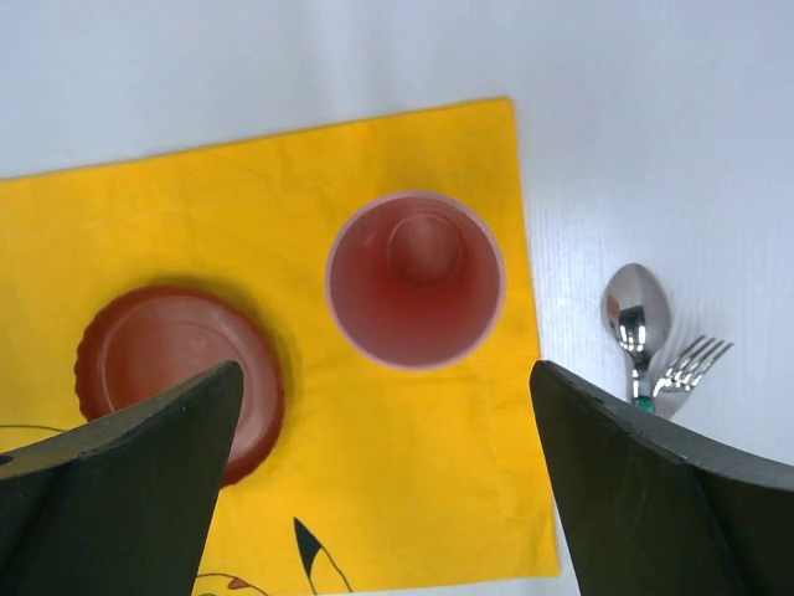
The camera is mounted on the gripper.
<question>Should the jaws be shifted right to match up with the fork? Return a boolean.</question>
<answer>True</answer>
<question>Check the distance from my fingertips to the shiny spoon bowl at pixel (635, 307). Measure in cm. Leave out the unit.</question>
<answer>27.0</answer>
<question>Please estimate how far the fork lies ahead of the gripper tips along its pointing axis. Measure in cm. Leave out the unit.</question>
<answer>11.5</answer>
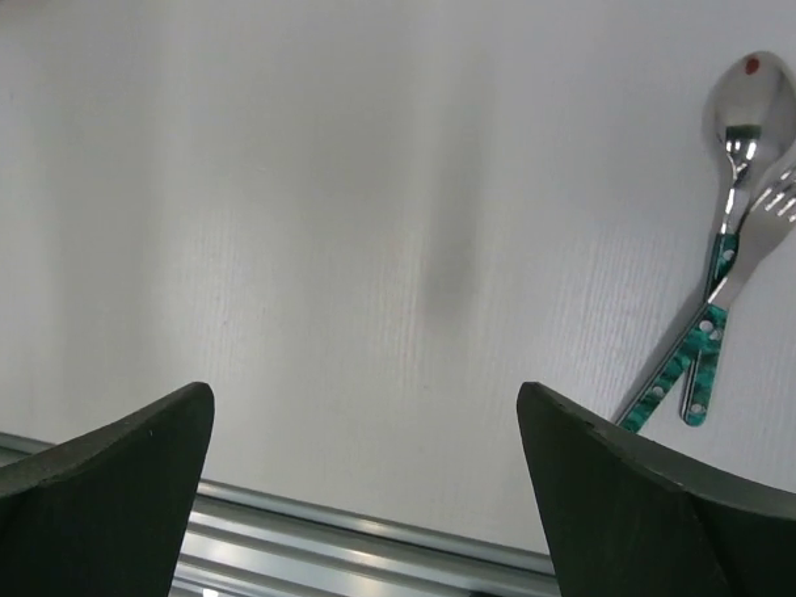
<question>Should the jaws be shifted right to match up with the fork at pixel (771, 215)? Return a boolean.</question>
<answer>True</answer>
<question>Please estimate how far the fork at pixel (771, 215) lies ahead of the gripper tips along its pointing axis. Measure in cm. Leave out the unit.</question>
<answer>14.4</answer>
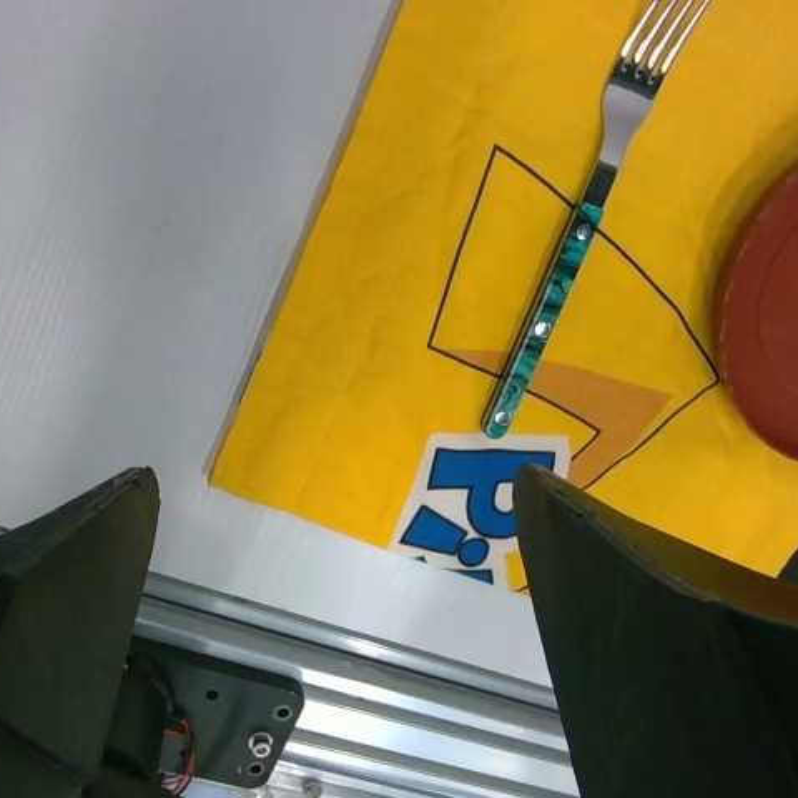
<question>Should the jaws be shifted right to match up with the fork? Return a boolean.</question>
<answer>True</answer>
<question>Please estimate how far the fork lies ahead of the gripper tips along its pointing axis. Measure in cm. Leave out the unit.</question>
<answer>21.3</answer>
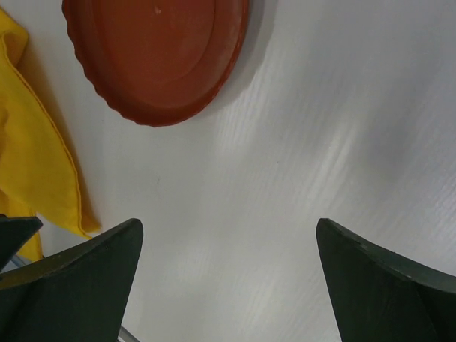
<question>Should the jaws be shifted right to match up with the plate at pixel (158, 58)? Return a boolean.</question>
<answer>False</answer>
<question>Please estimate how far the plate lies ahead of the gripper tips along its pointing axis. Measure in cm. Leave out the unit.</question>
<answer>14.7</answer>
